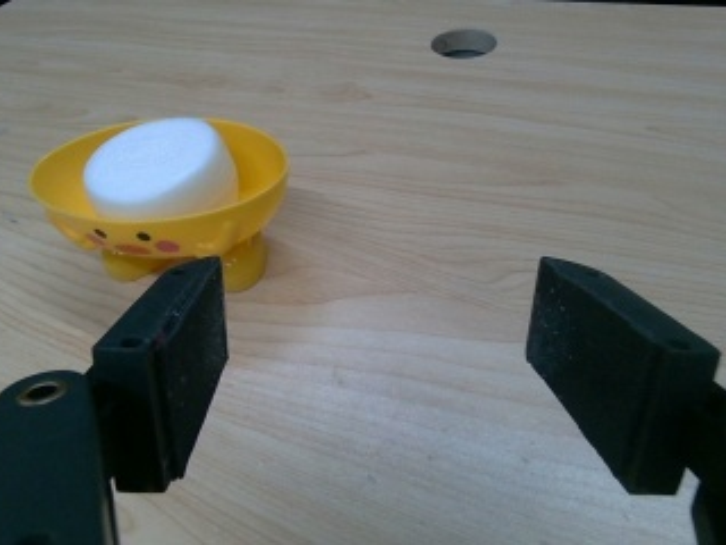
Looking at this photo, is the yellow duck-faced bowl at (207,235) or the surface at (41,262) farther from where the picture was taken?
the surface at (41,262)
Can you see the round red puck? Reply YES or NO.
NO
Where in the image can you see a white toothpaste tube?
not in the image
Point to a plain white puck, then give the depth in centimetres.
(159,166), 21 centimetres
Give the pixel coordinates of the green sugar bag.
green sugar bag not visible
